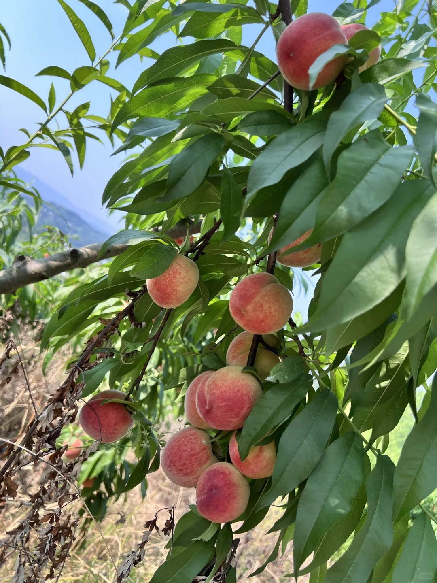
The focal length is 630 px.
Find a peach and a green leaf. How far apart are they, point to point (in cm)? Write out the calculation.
Peach: pixel (309, 50), depth ≈ 55.4 cm
Green leaf: pixel (328, 494), depth ≈ 53.6 cm
Gap across the image ≈ 38.5 cm
Depth gap = 55.4 - 53.6 = 1.8 cm
Distance = √(gap across the image² + depth gap²) = √(38.5² + 1.8²) = 38.5 cm
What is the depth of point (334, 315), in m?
0.415
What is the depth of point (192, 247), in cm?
71.1
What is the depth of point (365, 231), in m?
0.439
